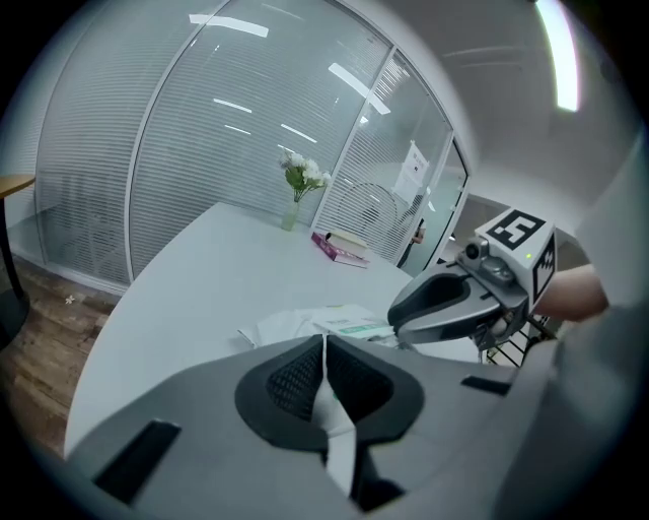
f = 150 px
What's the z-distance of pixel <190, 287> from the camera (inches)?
about 6 inches
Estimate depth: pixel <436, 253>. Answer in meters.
about 2.04 meters
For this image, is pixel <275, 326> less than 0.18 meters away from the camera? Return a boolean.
true
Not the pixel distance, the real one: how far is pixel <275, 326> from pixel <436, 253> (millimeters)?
about 2603 millimeters
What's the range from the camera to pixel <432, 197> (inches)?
about 58 inches
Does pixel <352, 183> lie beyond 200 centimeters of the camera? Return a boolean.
false
